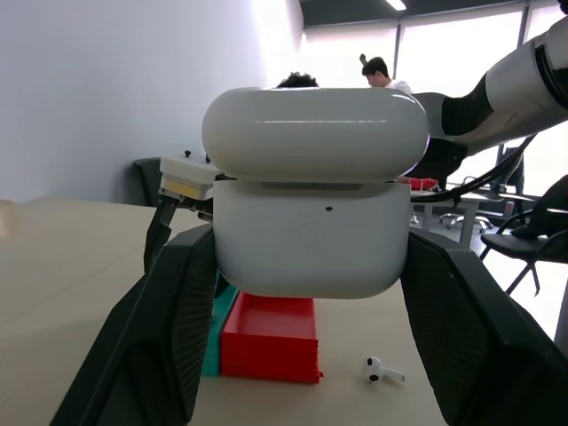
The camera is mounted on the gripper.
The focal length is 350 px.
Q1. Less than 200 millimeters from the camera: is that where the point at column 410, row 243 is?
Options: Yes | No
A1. Yes

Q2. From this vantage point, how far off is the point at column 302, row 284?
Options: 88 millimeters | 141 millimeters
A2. 88 millimeters

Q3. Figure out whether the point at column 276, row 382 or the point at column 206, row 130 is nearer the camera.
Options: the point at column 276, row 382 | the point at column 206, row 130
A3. the point at column 206, row 130

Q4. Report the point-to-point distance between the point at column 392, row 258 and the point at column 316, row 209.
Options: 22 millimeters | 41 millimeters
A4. 22 millimeters

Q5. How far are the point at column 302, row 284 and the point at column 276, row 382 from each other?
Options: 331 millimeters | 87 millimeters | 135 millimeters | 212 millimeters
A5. 212 millimeters

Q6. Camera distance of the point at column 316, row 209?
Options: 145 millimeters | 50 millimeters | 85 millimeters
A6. 85 millimeters

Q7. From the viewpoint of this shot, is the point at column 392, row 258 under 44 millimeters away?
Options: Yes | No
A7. No

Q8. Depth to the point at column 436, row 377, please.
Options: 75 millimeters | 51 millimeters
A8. 75 millimeters

